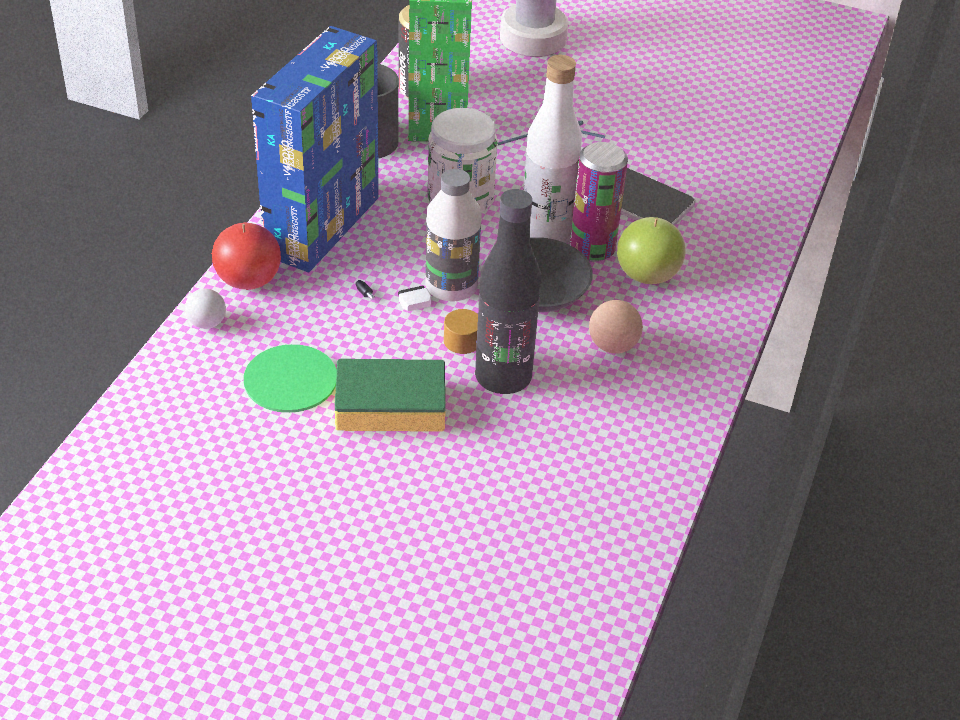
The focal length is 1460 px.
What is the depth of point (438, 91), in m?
1.769
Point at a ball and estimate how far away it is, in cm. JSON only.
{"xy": [615, 326], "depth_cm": 152.1}
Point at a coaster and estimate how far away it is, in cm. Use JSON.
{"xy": [290, 378], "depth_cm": 150.8}
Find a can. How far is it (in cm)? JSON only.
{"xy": [598, 200], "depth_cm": 160.2}
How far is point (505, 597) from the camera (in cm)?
132.5
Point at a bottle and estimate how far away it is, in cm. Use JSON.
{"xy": [508, 301], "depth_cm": 142.1}
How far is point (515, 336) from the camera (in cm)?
145.5
